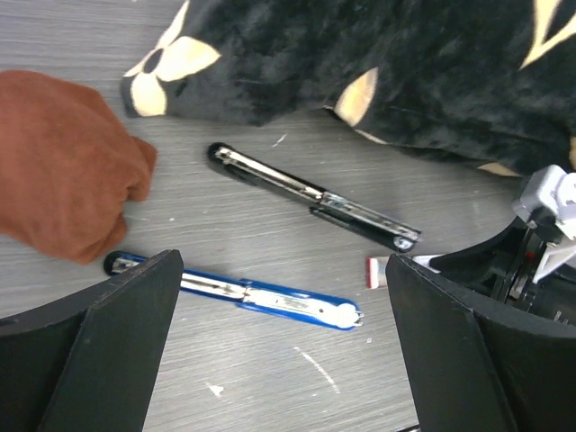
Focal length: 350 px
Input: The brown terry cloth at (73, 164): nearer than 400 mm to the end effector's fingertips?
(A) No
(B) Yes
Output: (B)
